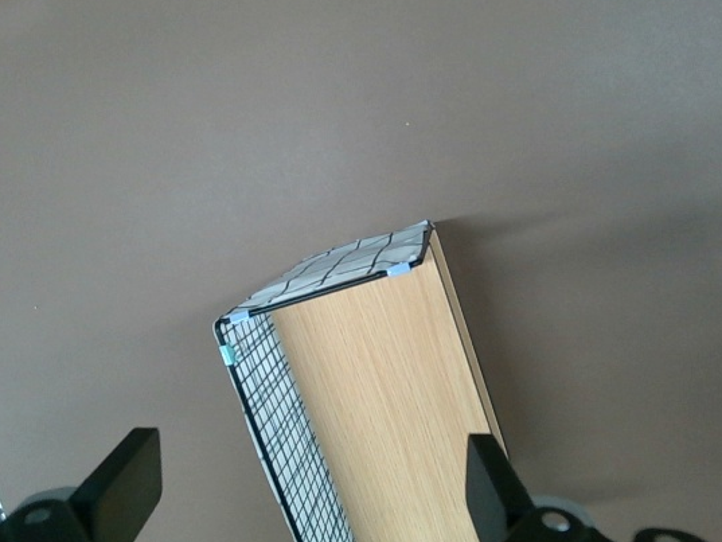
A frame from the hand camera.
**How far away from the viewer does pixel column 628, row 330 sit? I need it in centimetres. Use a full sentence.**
Pixel column 628, row 330 is at a depth of 56.4 cm.

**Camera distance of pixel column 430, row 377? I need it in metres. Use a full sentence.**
The distance from the camera to pixel column 430, row 377 is 0.476 m.

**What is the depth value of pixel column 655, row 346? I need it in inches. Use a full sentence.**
Seen from the camera, pixel column 655, row 346 lies at a depth of 22.2 in.

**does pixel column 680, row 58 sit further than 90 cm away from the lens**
no

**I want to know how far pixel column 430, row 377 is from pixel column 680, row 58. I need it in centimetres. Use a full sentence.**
The distance separating pixel column 430, row 377 and pixel column 680, row 58 is roughly 39.5 cm.

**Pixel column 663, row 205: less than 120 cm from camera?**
yes

